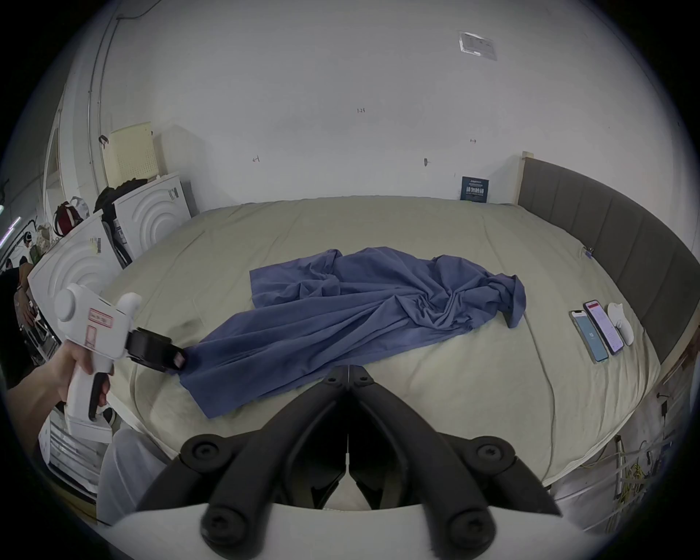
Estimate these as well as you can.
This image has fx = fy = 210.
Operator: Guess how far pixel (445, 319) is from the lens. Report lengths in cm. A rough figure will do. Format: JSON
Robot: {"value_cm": 31}
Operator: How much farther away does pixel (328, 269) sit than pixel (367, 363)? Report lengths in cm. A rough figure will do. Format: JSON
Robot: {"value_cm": 15}
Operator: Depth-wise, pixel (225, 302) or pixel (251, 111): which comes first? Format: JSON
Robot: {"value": "pixel (225, 302)"}
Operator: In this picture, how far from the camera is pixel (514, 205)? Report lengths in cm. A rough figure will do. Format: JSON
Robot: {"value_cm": 86}
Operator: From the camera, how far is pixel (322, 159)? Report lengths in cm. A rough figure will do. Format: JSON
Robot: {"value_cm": 102}
